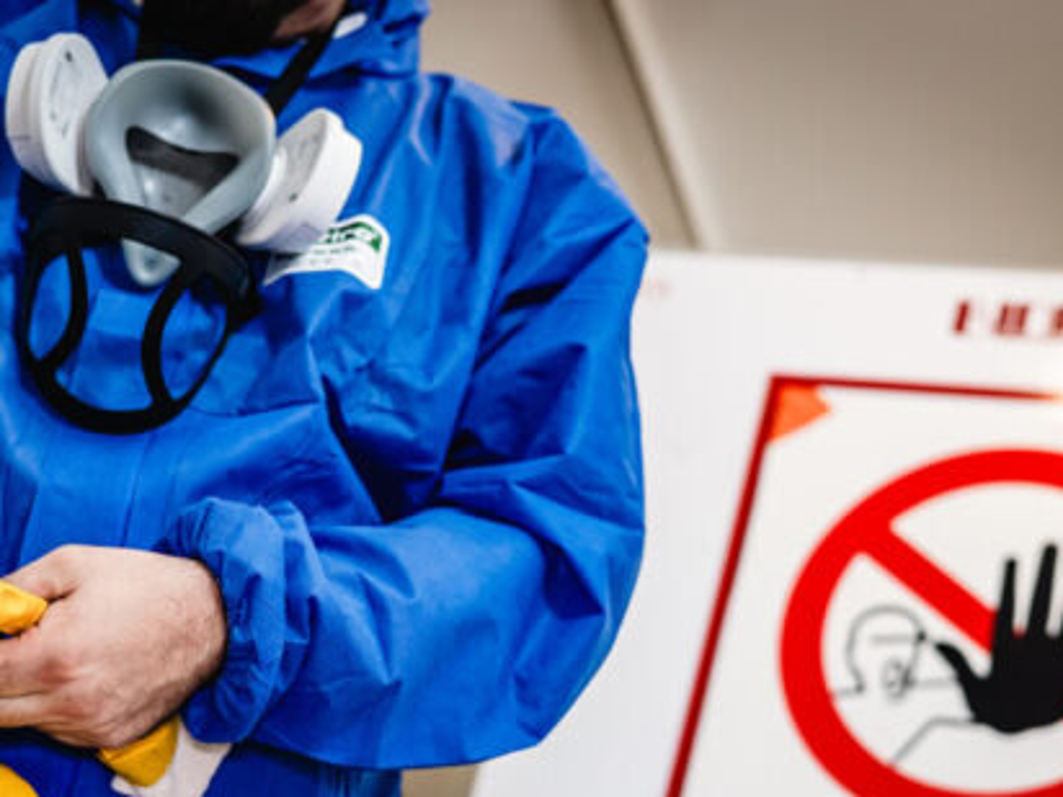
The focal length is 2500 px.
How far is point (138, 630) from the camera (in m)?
1.174
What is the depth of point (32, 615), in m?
1.168
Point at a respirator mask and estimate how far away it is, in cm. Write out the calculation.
Location: (166, 192)
Endpoints: (37, 383), (326, 32)
Apparent size = sqrt((326 - 37)^2 + (383 - 32)^2) = 455 px
Real size: about 24.4 cm
Depth = focal length * real size / apparent size = 2500 * 24.4 / 455 = 134.1 cm
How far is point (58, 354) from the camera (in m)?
1.311
